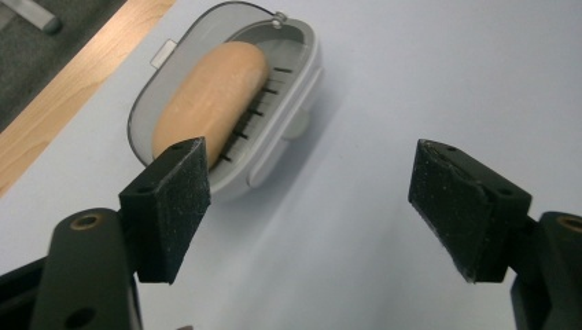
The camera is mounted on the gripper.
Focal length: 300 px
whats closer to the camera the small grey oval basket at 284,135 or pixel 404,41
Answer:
The small grey oval basket at 284,135
